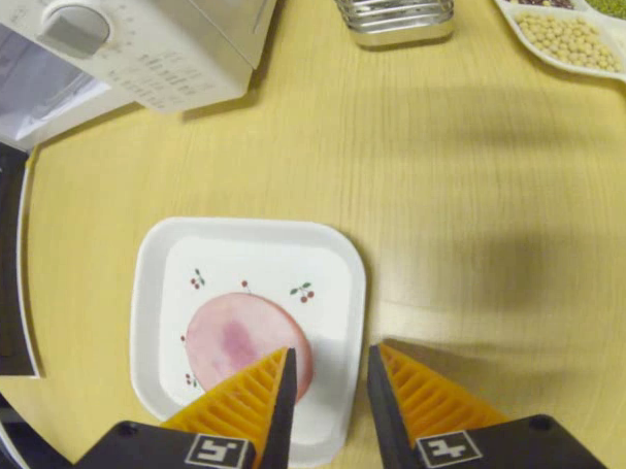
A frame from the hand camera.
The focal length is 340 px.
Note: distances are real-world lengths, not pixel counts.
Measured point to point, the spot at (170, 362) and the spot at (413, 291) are 16 cm apart.
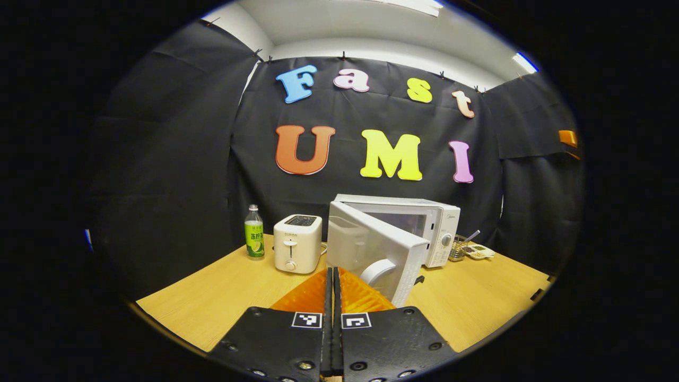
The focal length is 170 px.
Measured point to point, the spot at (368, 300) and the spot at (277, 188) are 77 cm apart.
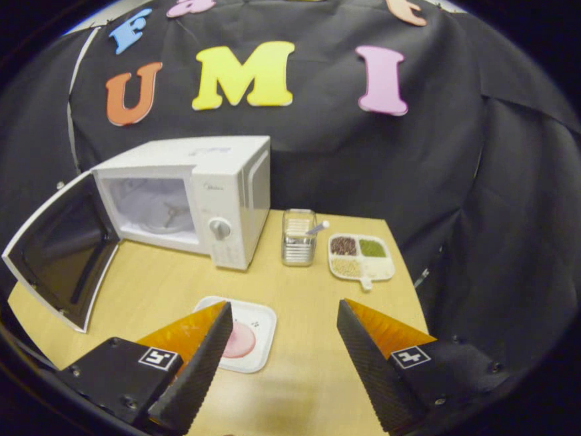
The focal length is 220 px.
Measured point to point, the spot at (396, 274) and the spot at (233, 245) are 39 cm apart.
